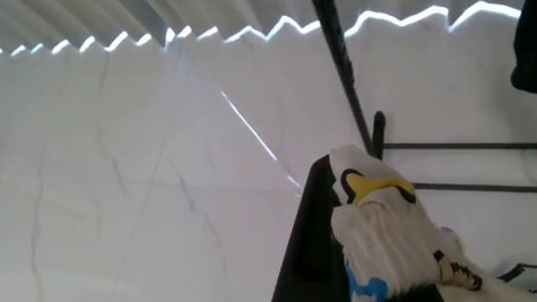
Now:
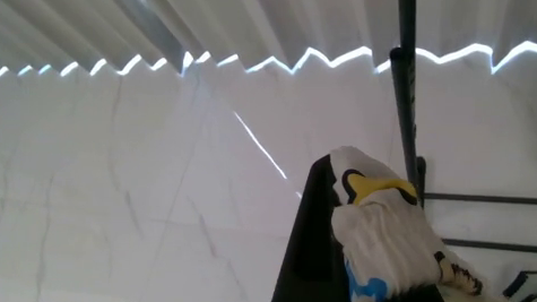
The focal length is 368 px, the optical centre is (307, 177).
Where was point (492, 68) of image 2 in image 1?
[448, 28]
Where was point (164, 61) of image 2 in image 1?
[148, 37]
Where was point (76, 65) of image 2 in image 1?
[66, 43]
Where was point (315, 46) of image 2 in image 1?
[288, 14]
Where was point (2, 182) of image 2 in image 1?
[0, 155]
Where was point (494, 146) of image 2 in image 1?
[448, 99]
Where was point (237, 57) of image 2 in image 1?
[217, 29]
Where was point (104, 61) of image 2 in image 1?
[93, 38]
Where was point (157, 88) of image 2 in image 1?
[142, 63]
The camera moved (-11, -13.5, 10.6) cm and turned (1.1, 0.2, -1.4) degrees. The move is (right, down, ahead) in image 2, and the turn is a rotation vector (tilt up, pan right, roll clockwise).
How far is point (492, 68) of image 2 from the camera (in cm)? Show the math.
Same point in image 1: (448, 28)
Lens distortion: small
With the camera's turn undone = (448, 28) rotated by (-1.1, -0.2, 1.4) degrees = (449, 40)
Disparity in x = 449 - 492 = -43 px
Pixels from centre = 449 - 307 = 142 px
Depth = (focal length × move right - pixels from centre × move ahead) / disparity = (368 × (-11) - 142 × 10.6) / (-43) = (-4048 - 1505.2) / (-43) = -5553.2 / (-43) = 129.1 cm
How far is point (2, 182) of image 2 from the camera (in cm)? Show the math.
Same point in image 1: (0, 155)
Lens distortion: too large to triangulate
Depth by eye ≈ 167.1 cm
